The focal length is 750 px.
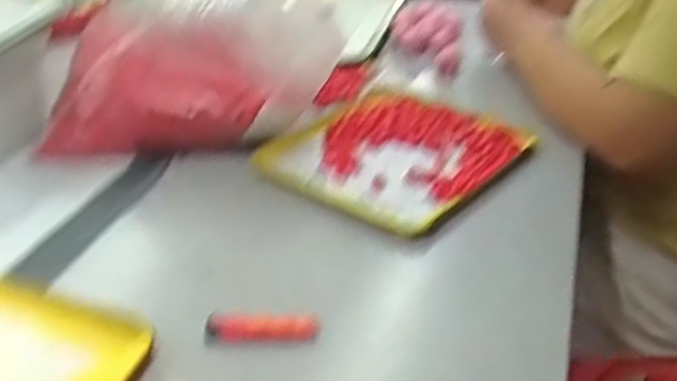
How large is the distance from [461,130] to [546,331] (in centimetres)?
29.1

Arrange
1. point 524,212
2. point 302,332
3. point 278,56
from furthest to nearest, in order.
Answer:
point 524,212 > point 278,56 > point 302,332

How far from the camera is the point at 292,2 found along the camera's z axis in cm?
64.6

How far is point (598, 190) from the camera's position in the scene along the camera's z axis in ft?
2.90

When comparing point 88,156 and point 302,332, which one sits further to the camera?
point 88,156

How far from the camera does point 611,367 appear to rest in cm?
110.7

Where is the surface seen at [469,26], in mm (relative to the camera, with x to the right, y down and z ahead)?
(172, -216, 993)

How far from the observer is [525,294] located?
90.2 cm

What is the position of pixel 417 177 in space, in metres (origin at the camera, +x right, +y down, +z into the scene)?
(0.074, -0.012, 0.711)

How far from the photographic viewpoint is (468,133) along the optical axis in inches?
31.23

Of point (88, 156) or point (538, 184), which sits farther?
point (538, 184)

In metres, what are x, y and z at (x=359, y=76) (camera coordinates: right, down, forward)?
(0.026, -0.137, 0.905)

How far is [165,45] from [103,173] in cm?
14.3

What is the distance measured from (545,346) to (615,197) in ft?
0.67

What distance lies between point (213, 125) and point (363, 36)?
0.37 m

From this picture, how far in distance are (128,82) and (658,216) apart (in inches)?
23.59

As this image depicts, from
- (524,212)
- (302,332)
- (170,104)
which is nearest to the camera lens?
(302,332)

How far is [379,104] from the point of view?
823 millimetres

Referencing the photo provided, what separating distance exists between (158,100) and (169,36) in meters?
0.07

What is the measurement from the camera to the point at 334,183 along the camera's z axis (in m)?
0.70

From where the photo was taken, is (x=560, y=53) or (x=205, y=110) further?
(x=560, y=53)

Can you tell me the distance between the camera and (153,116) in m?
0.71

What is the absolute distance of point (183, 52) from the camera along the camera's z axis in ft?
2.33
